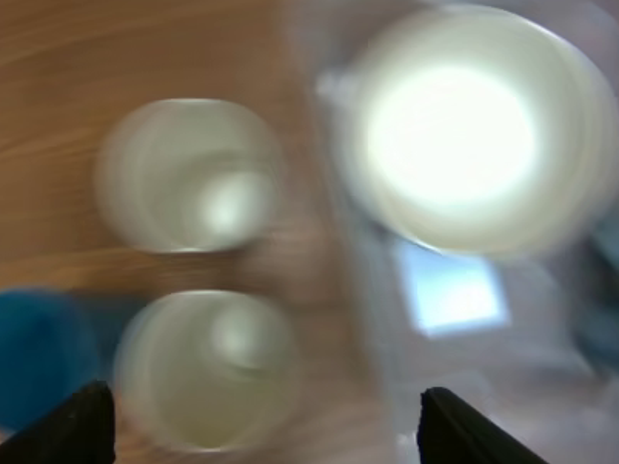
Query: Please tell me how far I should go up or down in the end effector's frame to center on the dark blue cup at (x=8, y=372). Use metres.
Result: 0.163 down
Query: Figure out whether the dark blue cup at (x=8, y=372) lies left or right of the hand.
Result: left
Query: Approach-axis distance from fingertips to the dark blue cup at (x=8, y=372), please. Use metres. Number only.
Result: 0.188
